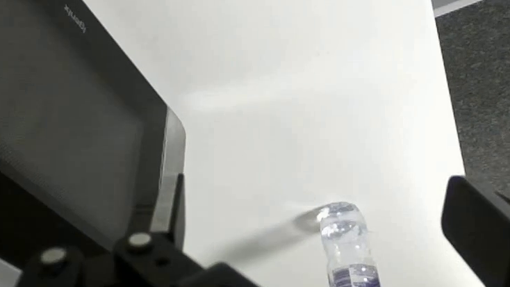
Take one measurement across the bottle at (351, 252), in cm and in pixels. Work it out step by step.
True size ≈ 6.2 cm
Opposite edges: (327, 258), (369, 249)
Size in pixels = √((369 − 327)² + (258 − 249)²) = 43 px
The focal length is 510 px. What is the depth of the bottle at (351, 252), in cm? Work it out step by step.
Depth = focal length × true size ÷ size in pixels = 510 × 6.2 ÷ 43 = 73.5 cm
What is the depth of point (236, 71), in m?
0.503
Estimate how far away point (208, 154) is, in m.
0.609
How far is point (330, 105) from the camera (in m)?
0.542
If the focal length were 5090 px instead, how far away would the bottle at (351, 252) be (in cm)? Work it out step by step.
Depth = focal length × true size ÷ size in pixels = 5090 × 6.2 ÷ 43 = 733.9 cm
